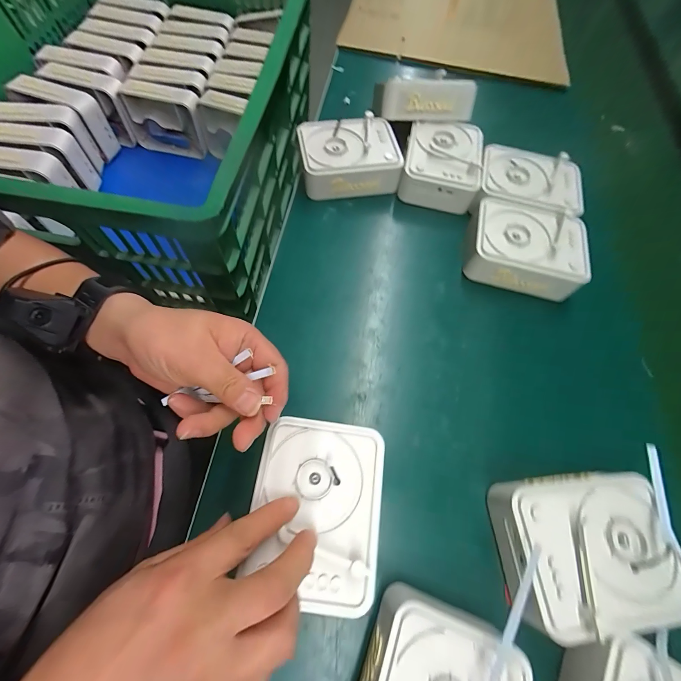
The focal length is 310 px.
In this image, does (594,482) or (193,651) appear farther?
(594,482)

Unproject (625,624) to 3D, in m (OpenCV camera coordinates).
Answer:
(0.201, 0.200, 0.217)

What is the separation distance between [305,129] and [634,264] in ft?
2.18

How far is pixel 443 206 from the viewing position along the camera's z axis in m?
0.41

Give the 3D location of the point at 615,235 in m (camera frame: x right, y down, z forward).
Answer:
(0.534, -0.204, 0.597)

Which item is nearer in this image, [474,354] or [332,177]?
[474,354]

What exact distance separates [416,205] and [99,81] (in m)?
0.56

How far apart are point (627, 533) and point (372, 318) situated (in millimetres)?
277

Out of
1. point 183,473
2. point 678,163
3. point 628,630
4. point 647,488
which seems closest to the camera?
point 628,630

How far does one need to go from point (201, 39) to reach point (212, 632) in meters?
0.86

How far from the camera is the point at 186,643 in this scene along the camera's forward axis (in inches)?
6.07

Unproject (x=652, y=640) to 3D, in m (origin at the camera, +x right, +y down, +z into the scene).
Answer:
(0.218, 0.210, 0.215)

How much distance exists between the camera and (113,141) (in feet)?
1.77

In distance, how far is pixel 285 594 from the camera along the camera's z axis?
169 mm

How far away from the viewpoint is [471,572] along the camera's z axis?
251mm

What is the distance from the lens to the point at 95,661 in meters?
0.15

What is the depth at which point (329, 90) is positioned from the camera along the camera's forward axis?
544 millimetres

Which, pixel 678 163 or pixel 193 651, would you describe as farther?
pixel 678 163

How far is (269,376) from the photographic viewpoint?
0.745 ft

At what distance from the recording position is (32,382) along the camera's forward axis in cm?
22.6

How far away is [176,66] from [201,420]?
2.209ft

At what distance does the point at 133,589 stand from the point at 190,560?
0.03 metres

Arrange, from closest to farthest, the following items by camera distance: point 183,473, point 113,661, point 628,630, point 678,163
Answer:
point 113,661
point 628,630
point 183,473
point 678,163
